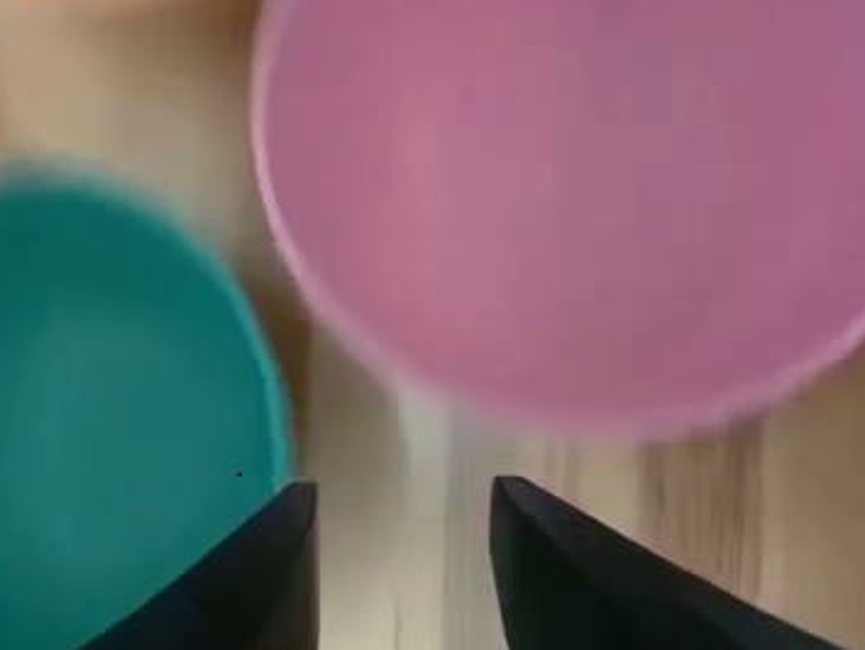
The pink bowl at pixel (621, 133) relative to the end effector axis, up/down, as seen from the wrist camera (mm)? Tell me briefly.
=> Just 44 mm up.
From the tips of the fingers, how far forward along the approach axis is the turquoise bowl at pixel (35, 441) (mm)? Tell me briefly.
=> Approximately 144 mm.
how far ahead along the gripper direction is the pink bowl at pixel (621, 133)
(Unit: mm) Tell me briefly.
=> Around 132 mm to go.
You're trying to reach the turquoise bowl at pixel (35, 441). Move left or right? Answer in a sentence.
=> The answer is left.
